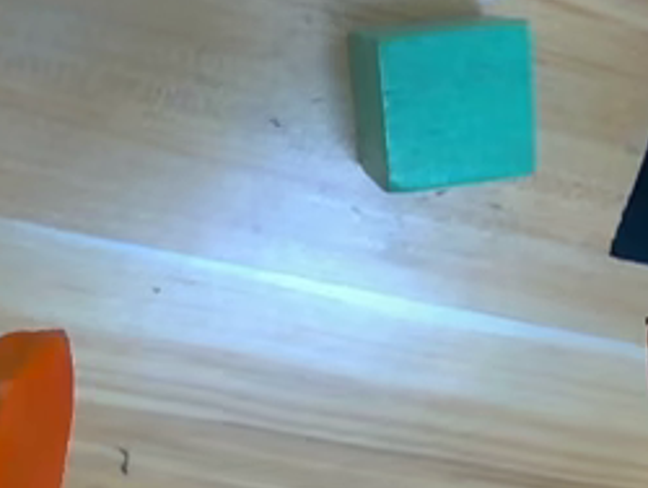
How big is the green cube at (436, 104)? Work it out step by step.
True size ≈ 4.7 cm
Edges: (357, 112), (532, 95)
Size in the image = sqrt((532 - 357)^2 + (112 - 95)^2) = 176 px
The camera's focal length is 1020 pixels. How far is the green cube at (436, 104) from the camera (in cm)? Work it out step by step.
Distance = focal length * true size / size in the image = 1020 * 4.7 / 176 = 27.2 cm
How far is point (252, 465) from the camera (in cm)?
33.0
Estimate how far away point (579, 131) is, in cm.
31.0
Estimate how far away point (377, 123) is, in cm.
26.9
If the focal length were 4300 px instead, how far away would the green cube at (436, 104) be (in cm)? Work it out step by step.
Distance = focal length * true size / size in the image = 4300 * 4.7 / 176 = 114.8 cm
